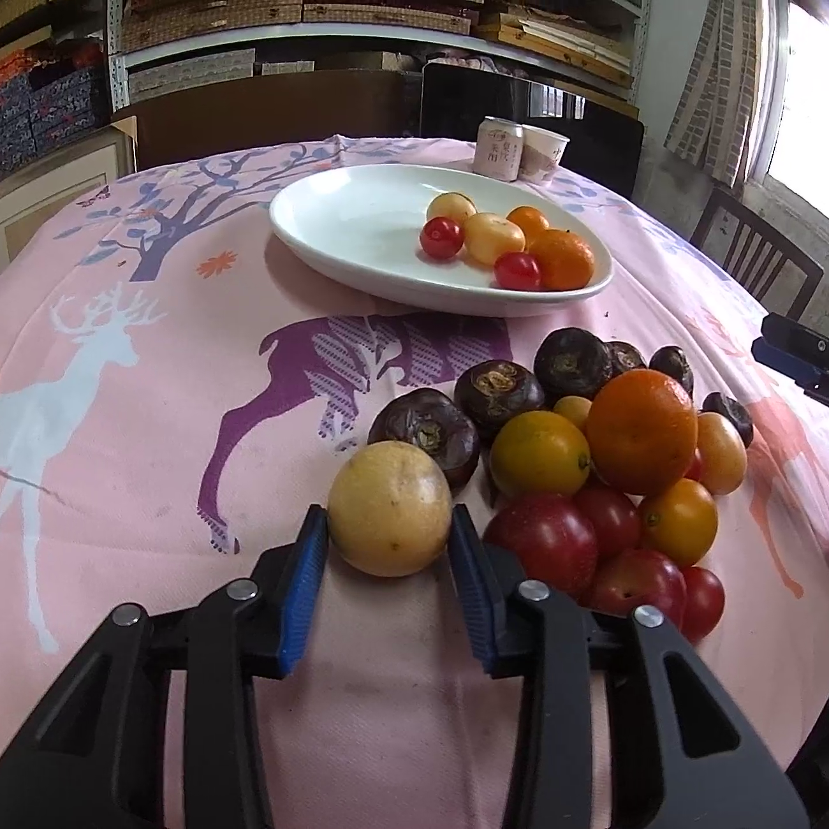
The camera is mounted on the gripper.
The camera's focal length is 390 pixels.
Query: Please compare the white plate and the paper cup and say which is nearer to the camera. Tell me briefly.
Result: The white plate sits closer.
Query: Quick one: depth of the can? Tell me briefly.
Result: Somewhere near 0.417 m.
Query: How wide is the pale yellow round fruit where the fingers would close on it? Tell me briefly.
Result: Just about 0.036 m.
Query: How far is the pale yellow round fruit located at (x=389, y=509) from the can located at (x=498, y=148)? Tell me briefly.
Result: Best guess: 0.519 m.
